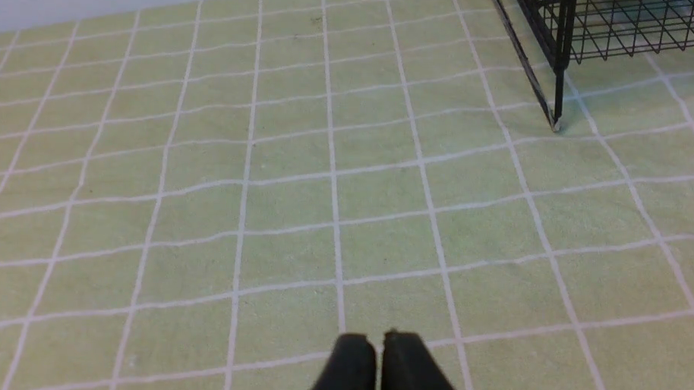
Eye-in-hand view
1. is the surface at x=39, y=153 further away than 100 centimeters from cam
no
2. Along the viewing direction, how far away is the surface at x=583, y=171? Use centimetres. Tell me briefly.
35.5 centimeters from the camera.
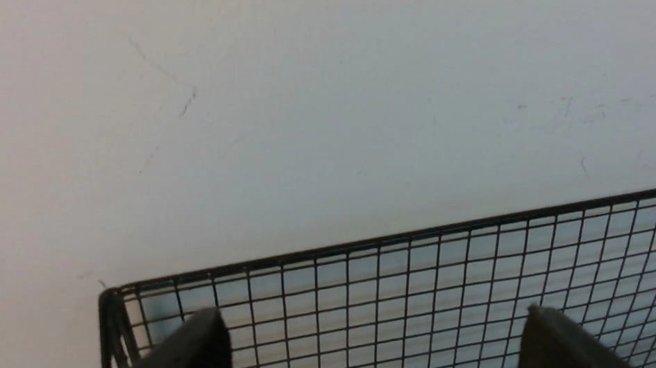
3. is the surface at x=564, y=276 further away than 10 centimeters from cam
yes
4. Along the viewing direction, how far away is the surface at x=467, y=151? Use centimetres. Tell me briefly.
24.4 centimeters from the camera.
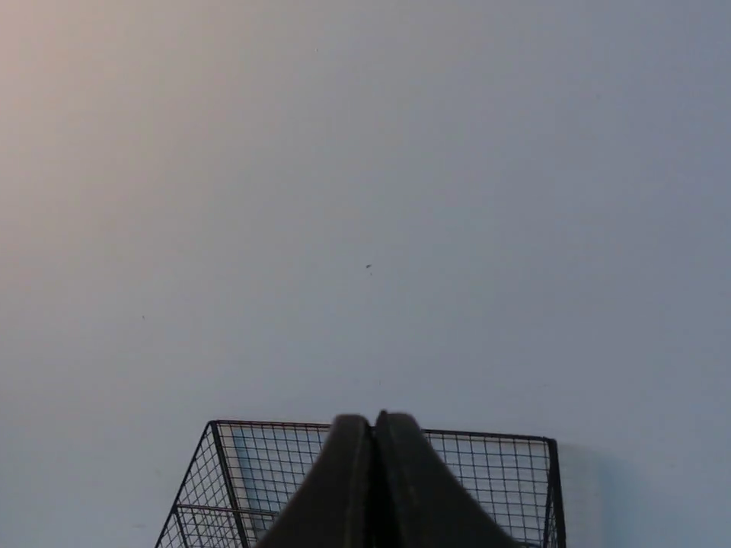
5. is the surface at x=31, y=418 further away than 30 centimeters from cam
yes
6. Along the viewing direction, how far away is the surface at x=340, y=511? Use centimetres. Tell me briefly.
8.3 centimeters from the camera.
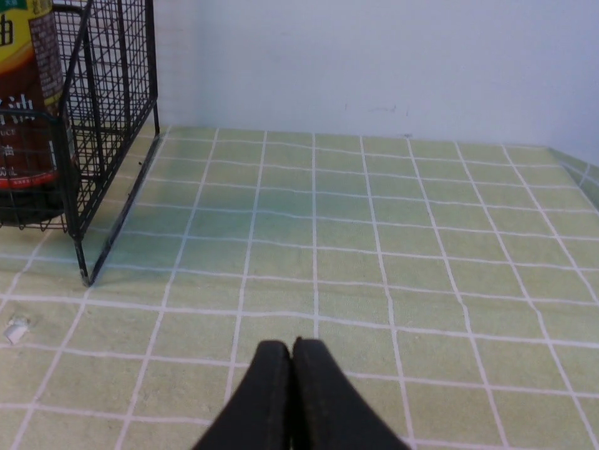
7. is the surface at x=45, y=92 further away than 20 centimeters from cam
yes
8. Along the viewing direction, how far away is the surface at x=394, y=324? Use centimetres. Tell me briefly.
35.9 centimeters from the camera.
